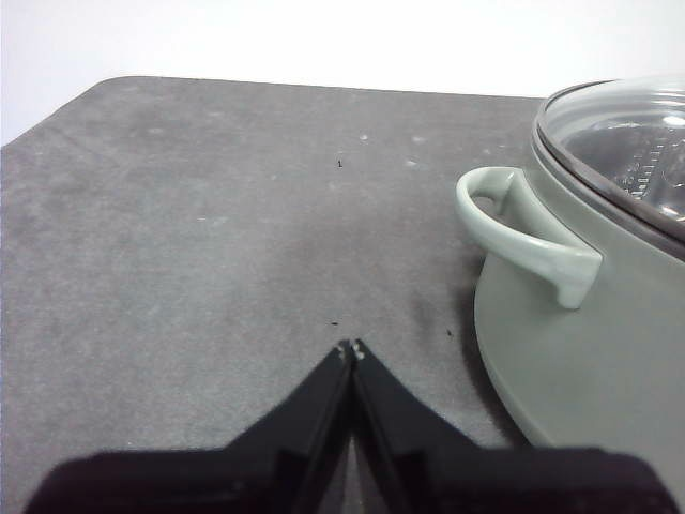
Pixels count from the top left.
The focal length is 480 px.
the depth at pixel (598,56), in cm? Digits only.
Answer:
73.1
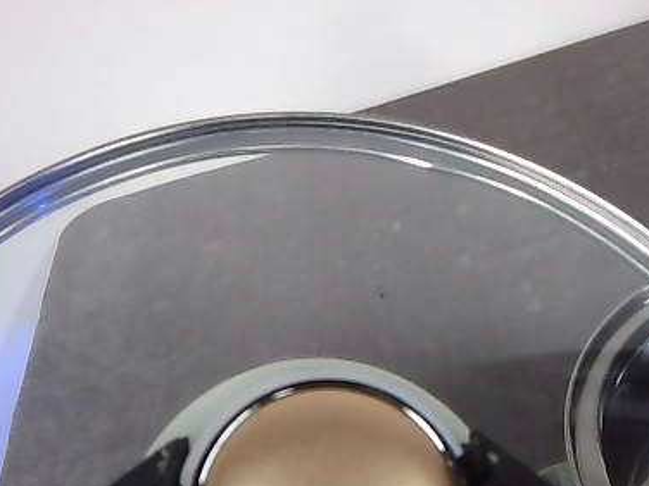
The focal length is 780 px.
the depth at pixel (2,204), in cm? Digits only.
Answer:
17.4
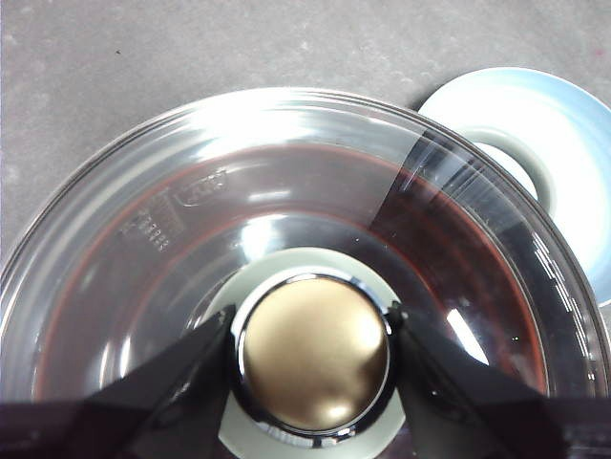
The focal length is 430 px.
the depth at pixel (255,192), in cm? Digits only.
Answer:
21.6
